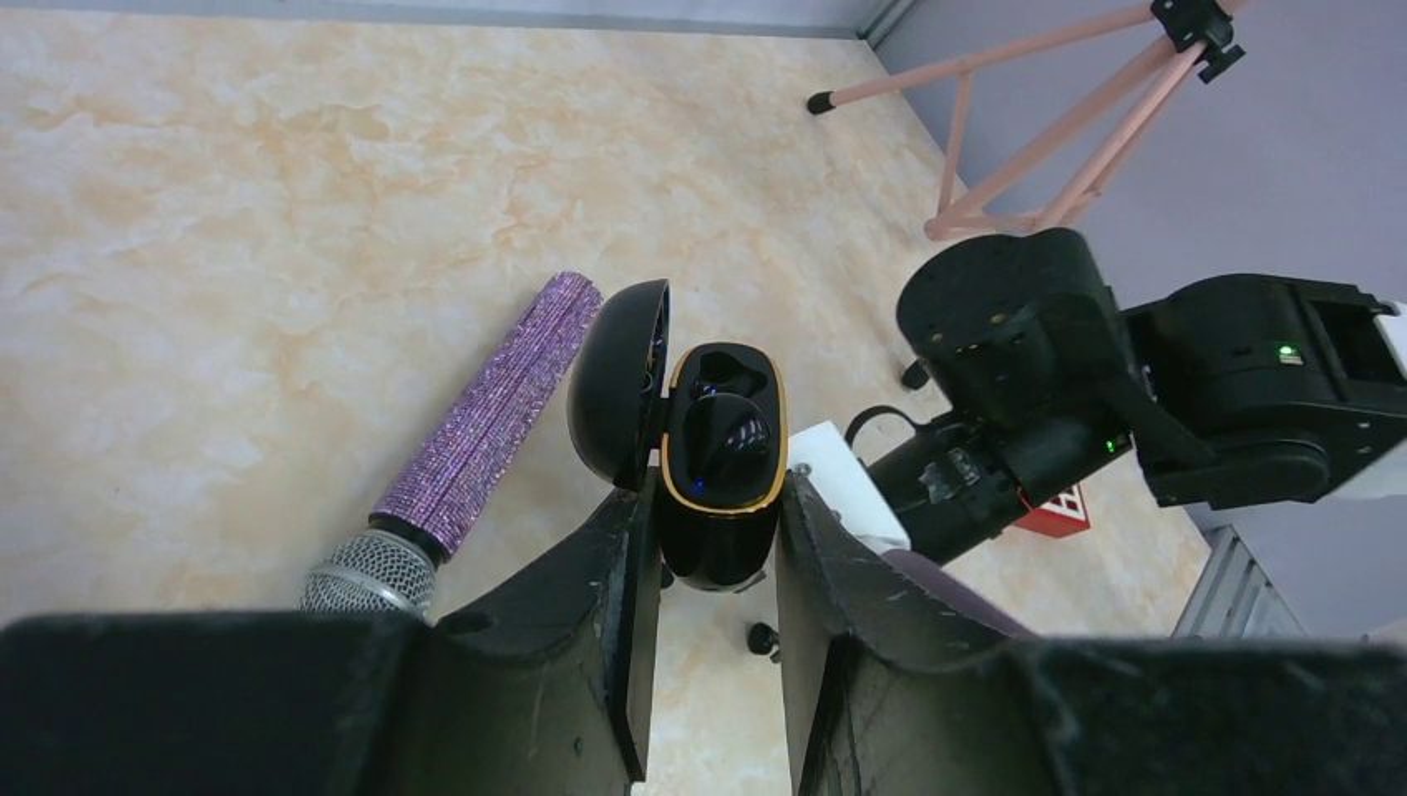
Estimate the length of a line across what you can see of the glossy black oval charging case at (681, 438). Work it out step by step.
Physical size ≈ 3.6 cm
Edge pixels: (621, 487), (774, 364)
Size in pixels = √((774 − 621)² + (487 − 364)²) = 196 px
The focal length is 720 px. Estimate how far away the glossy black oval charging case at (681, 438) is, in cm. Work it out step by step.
Distance from the camera = focal length × physical size / size in pixels = 720 × 3.6 / 196 = 13.2 cm
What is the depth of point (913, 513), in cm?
31.1
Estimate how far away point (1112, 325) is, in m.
0.252
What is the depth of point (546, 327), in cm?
39.3
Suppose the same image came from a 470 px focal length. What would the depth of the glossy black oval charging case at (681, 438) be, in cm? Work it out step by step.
Distance from the camera = focal length × physical size / size in pixels = 470 × 3.6 / 196 = 8.6 cm
